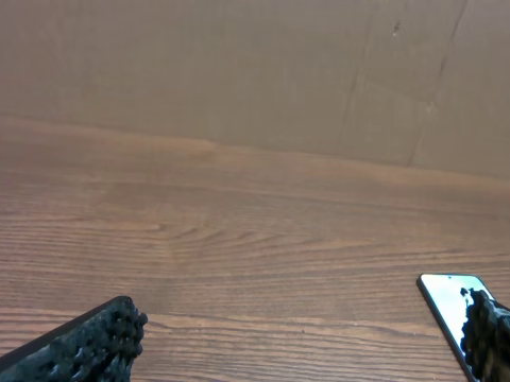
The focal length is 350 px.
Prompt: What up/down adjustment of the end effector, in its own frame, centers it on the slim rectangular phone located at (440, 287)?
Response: down 17.9 cm

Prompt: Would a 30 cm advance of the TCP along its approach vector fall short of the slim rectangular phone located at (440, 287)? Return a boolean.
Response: false

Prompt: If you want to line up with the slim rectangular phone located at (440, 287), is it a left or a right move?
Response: right

